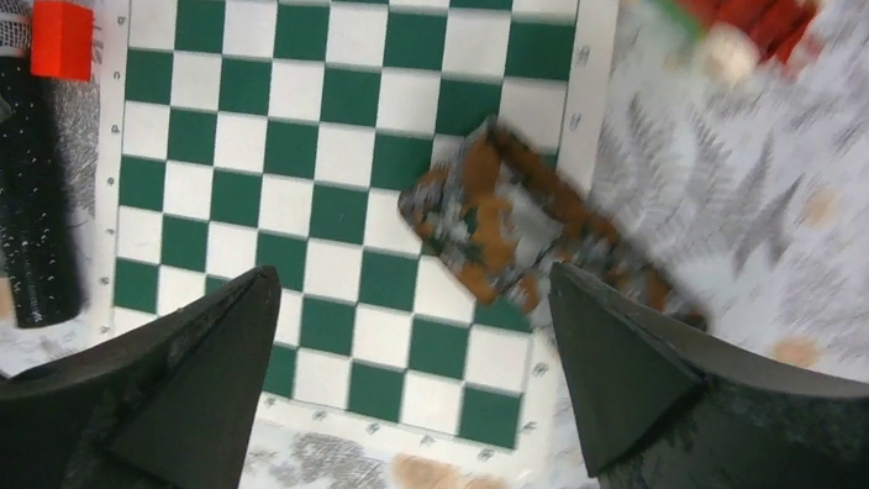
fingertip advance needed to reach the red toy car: 15 cm.
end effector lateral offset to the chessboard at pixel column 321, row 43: 6 cm left.
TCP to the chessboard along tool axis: 21 cm.
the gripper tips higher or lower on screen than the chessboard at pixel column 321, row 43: Lower.
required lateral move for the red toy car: Right.
